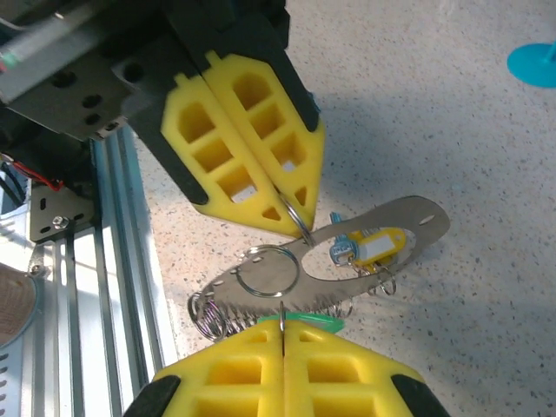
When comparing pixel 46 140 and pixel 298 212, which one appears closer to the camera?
pixel 298 212

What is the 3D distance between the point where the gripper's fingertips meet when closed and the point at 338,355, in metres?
0.025

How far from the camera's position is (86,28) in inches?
3.72

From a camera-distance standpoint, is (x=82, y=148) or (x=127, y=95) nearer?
(x=127, y=95)

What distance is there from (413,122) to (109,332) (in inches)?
13.98

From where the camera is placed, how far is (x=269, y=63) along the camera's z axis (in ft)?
0.342

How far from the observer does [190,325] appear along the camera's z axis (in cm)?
28.0

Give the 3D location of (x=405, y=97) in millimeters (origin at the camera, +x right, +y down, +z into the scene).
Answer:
(141, -128, 379)

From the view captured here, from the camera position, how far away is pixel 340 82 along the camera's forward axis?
1.327 feet

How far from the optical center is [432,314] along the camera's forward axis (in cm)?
26.0

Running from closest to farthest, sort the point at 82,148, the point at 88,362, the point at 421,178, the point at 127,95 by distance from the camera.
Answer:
1. the point at 127,95
2. the point at 88,362
3. the point at 421,178
4. the point at 82,148

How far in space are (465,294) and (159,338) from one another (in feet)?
0.813

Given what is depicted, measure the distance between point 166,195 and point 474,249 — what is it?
0.959ft

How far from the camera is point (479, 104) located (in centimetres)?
35.9

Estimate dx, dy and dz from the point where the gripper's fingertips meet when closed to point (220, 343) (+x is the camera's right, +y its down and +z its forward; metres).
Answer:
(-0.015, -0.005, -0.016)

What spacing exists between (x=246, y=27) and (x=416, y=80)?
348 mm

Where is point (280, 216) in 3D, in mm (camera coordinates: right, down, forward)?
(0, 2, 115)

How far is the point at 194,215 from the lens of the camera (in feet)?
1.098

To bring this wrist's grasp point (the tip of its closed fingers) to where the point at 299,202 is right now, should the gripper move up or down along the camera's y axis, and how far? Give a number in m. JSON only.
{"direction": "up", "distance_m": 0.038}

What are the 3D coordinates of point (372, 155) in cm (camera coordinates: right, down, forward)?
(9.4, -5.7, 34.3)

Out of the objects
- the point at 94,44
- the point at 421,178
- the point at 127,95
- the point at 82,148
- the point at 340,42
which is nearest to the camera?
the point at 94,44

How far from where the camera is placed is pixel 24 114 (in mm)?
100

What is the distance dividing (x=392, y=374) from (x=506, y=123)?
0.369 m

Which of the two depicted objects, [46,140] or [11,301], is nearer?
[11,301]

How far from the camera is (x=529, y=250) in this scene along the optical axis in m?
0.274

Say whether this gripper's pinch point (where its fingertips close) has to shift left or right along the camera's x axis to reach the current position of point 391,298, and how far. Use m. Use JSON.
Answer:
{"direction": "right", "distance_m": 0.088}

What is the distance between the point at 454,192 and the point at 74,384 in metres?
0.363
